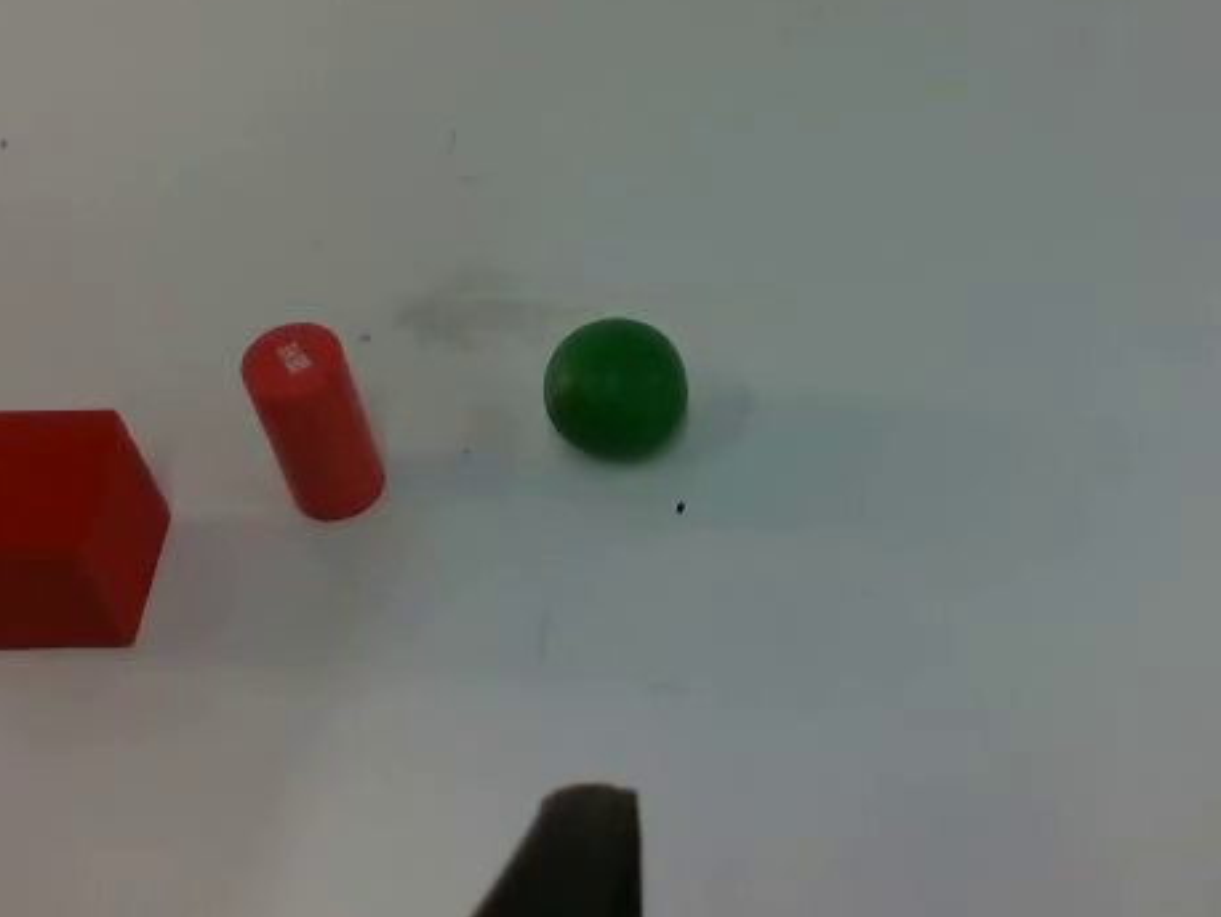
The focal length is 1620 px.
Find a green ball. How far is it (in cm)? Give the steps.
Location: (614, 371)
Endpoints: (545, 389), (686, 389)
Size in the image = 686 - 545 = 141 px
True size: about 4.3 cm
Distance = focal length * true size / size in the image = 1620 * 4.3 / 141 = 49.4 cm
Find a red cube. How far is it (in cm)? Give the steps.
Location: (33, 542)
Endpoints: (35, 411), (35, 646)
Size in the image = 646 - 411 = 235 px
True size: about 6.7 cm
Distance = focal length * true size / size in the image = 1620 * 6.7 / 235 = 46.2 cm
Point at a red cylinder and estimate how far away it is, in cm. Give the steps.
Location: (299, 382)
Endpoints: (271, 439), (359, 402)
Size in the image = sqrt((359 - 271)^2 + (439 - 402)^2) = 95 px
True size: about 2.7 cm
Distance = focal length * true size / size in the image = 1620 * 2.7 / 95 = 46.0 cm
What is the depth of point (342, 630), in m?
0.476
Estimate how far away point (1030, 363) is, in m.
0.534
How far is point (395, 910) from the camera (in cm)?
41.9
